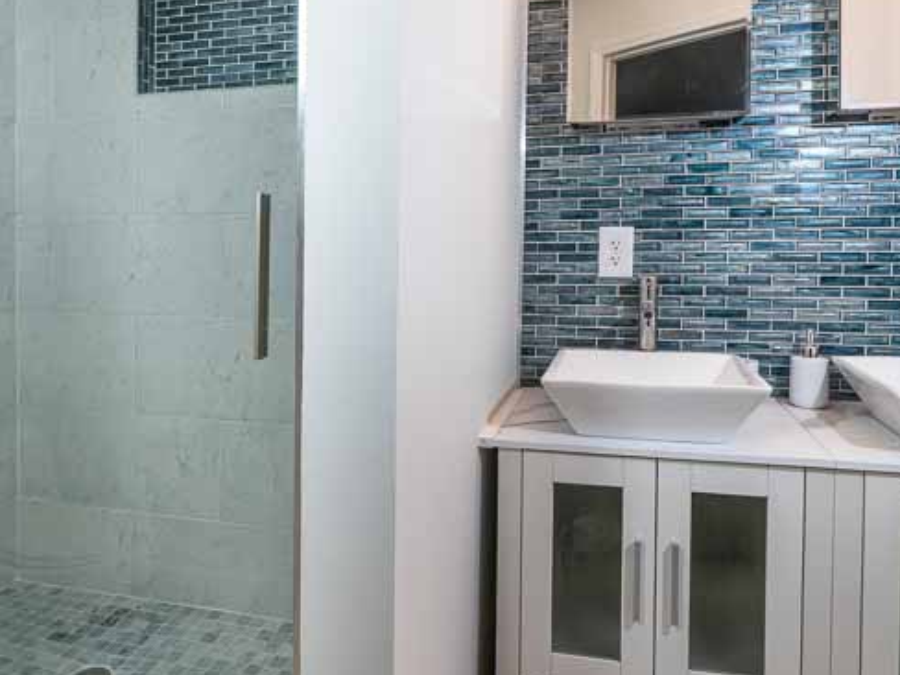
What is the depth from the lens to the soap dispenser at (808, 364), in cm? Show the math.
Edges: (812, 328), (807, 410)
Physical span parallel to the image plane ≈ 21.1 cm
Span in the image = √((812 − 807)² + (410 − 328)²) = 82 px
Focal length ≈ 710 px
Distance from the camera = focal length × physical span ÷ span in the image = 710 × 21.1 ÷ 82 = 182.7 cm
